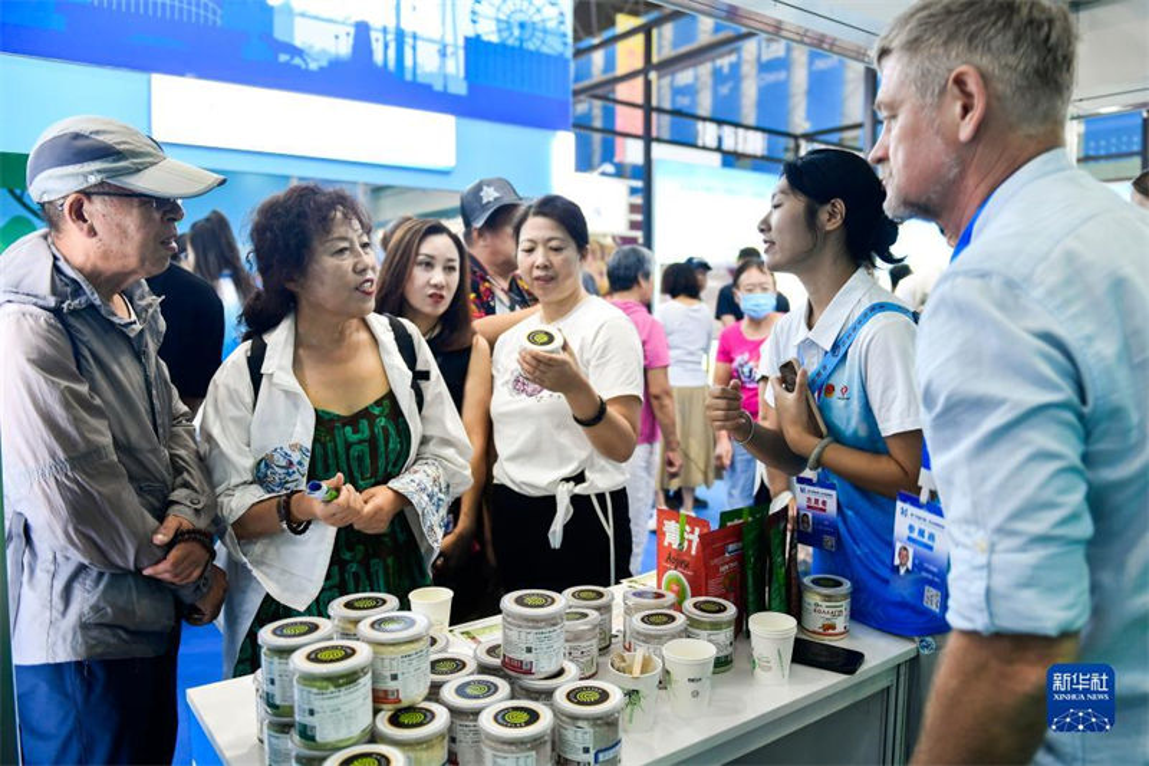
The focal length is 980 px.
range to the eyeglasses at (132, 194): 1.364 metres
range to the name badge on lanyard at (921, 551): 1.327 metres
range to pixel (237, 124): 1.946 metres
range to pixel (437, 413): 1.687 metres
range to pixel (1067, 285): 0.862 metres
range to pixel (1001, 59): 0.956 metres
